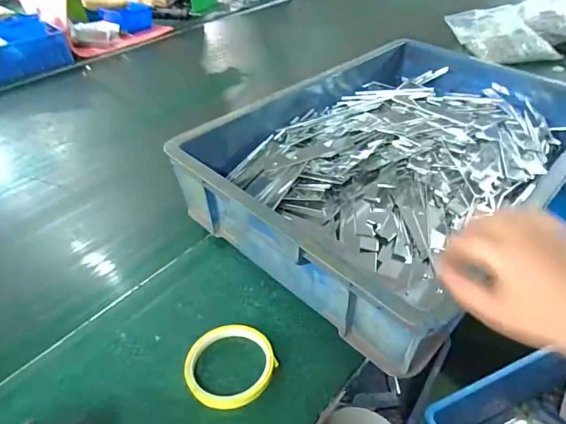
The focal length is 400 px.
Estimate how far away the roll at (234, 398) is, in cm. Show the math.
Edges: (183, 366), (278, 366)
True size ≈ 10.3 cm
Apparent size = 278 - 183 = 95 px
Distance = focal length × true size / apparent size = 400 × 10.3 / 95 = 43.4 cm
